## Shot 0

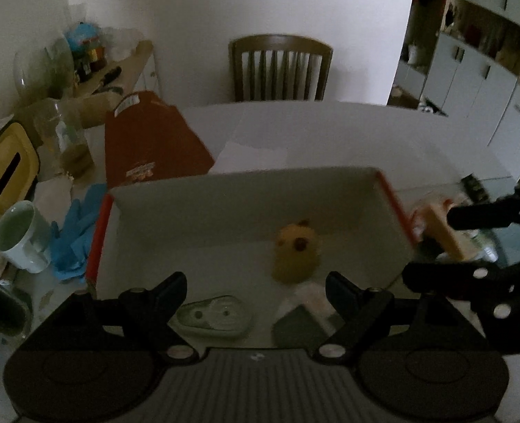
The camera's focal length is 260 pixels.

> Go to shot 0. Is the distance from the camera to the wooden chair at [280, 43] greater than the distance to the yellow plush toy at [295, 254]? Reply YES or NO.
YES
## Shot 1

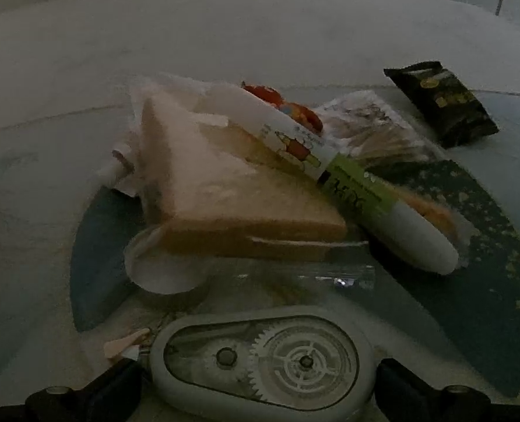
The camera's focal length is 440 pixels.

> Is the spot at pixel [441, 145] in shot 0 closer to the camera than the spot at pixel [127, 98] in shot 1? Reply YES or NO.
NO
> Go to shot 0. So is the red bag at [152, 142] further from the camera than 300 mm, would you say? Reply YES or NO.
YES
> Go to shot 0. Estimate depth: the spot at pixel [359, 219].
304 mm
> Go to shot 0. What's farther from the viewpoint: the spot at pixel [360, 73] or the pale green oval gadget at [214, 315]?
The spot at pixel [360, 73]
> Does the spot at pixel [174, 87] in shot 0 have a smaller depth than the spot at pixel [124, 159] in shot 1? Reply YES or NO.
NO
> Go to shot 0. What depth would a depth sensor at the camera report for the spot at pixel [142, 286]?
267 mm
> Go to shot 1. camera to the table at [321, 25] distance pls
418 mm
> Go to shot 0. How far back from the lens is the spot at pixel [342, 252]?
306 mm
